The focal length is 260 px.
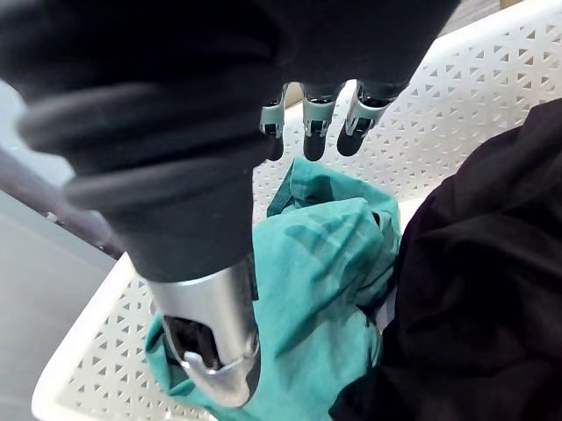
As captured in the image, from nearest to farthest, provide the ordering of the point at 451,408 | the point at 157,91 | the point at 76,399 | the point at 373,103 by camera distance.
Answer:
the point at 157,91 → the point at 451,408 → the point at 373,103 → the point at 76,399

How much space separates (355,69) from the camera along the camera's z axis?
0.067 m

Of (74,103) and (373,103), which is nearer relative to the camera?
(74,103)

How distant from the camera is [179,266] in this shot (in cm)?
5.5

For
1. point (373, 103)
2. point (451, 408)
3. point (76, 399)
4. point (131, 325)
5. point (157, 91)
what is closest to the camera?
point (157, 91)

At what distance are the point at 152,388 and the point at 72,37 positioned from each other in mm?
217

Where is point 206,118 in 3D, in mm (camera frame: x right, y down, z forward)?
(-11, -16, 43)

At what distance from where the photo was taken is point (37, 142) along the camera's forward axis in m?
0.046

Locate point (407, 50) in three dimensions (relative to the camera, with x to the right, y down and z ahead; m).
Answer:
(0.031, -0.040, 0.062)

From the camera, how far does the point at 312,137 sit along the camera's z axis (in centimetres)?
15.7

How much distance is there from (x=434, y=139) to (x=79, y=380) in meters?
0.291

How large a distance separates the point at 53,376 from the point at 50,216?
31.9 cm

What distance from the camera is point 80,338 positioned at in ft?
0.528

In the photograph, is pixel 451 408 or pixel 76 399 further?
pixel 76 399

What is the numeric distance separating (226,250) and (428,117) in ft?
0.673

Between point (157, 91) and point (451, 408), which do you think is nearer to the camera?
point (157, 91)

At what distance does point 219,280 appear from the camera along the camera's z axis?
0.194ft

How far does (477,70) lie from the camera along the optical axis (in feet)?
0.554

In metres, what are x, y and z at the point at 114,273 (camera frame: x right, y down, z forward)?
(-0.117, 0.039, 0.191)

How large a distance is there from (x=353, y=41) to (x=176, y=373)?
0.678 ft

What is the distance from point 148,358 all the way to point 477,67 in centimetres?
29.0

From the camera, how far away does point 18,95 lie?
4.1cm

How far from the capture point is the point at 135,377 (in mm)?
179
